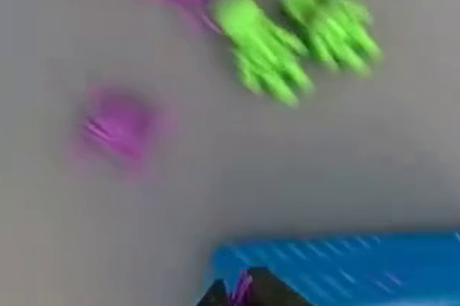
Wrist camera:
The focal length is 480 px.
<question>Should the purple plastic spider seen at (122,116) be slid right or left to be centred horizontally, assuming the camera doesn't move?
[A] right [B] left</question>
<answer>[A] right</answer>
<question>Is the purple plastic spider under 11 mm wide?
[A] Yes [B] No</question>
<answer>[B] No</answer>
